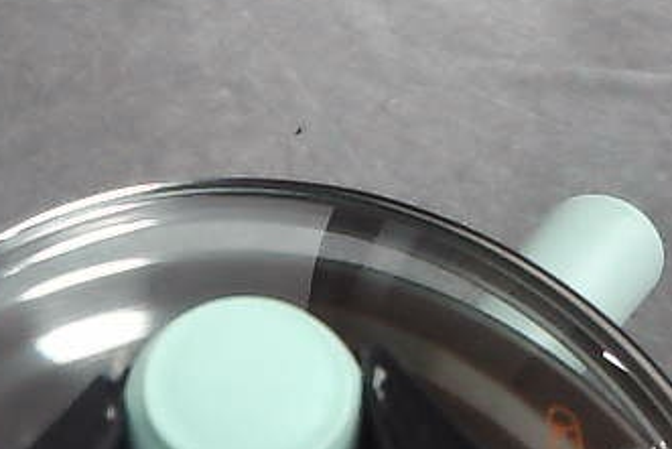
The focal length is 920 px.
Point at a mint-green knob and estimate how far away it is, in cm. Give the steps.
Pixel: (242, 393)
Endpoints: (128, 421), (358, 421)
Apparent size = 358 - 128 = 230 px
Actual size ~ 2.6 cm
Depth = focal length * actual size / apparent size = 920 * 2.6 / 230 = 10.4 cm
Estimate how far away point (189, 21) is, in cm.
54.5
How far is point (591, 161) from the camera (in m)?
0.45
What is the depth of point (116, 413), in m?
0.10
